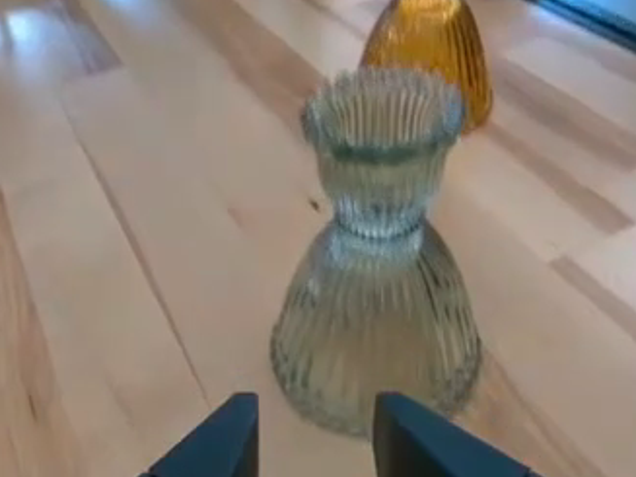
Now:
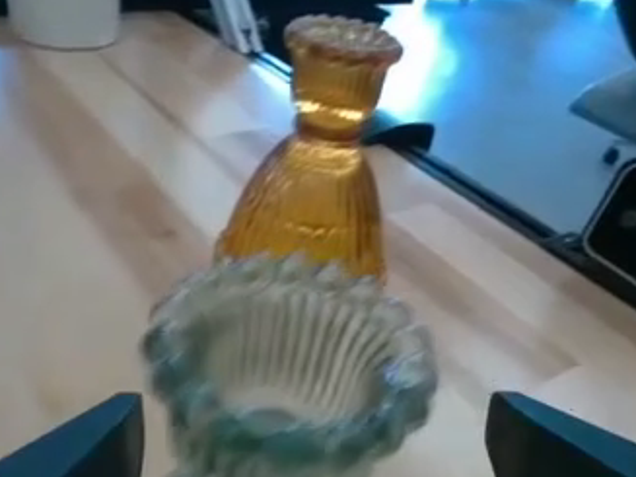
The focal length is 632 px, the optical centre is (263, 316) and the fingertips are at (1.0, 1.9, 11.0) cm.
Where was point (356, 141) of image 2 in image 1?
out of view
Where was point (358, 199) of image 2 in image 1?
[462, 36]
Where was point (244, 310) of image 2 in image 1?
[351, 103]
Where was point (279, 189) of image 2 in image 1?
[394, 39]
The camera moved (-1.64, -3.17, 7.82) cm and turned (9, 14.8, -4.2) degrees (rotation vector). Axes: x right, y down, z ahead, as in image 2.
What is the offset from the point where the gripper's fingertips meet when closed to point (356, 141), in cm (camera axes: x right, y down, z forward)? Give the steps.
Match in image 1: out of view, so can't triangulate
Estimated depth ≈ 22.5 cm
Right of the camera = (x - centre x) * depth / focal length = (356 - 263) * 22.5 / 632 = 3.3 cm
Down from the camera = (y - centre y) * depth / focal length = (141 - 316) * 22.5 / 632 = -6.2 cm
From the fingertips = (right, down, depth) - fingertips = (3.3, -6.2, 22.5) - (1.0, 1.9, 11.0) = (2.3, -8.1, 11.5) cm
Between the fingers? no
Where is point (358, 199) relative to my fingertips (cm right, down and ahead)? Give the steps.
Match in image 1: (462, 36)
Lens distortion: small
Corrected for the turn = (462, 36) rotated by (-9, -14.8, 4.2) degrees = (301, 166)
Parallax in x = 301 - 358 = -57 px
Pixels from centre = 301 - 263 = 38 px
Depth = (focal length * move right - pixels from centre * move ahead) / parallax = (632 * (-1.64) - 38 * 7.82) / (-57) = (-1036.48 - 297.16) / (-57) = -1333.64 / (-57) = 23.4 cm
Right of the camera = (x - centre x) * depth / focal length = (358 - 263) * 23.4 / 632 = 3.5 cm
Down from the camera = (y - centre y) * depth / focal length = (199 - 316) * 23.4 / 632 = -4.3 cm
From the fingertips = (right, down, depth) - fingertips = (3.5, -4.3, 23.4) - (1.0, 1.9, 11.0) = (2.5, -6.2, 12.4) cm
Between the fingers? no
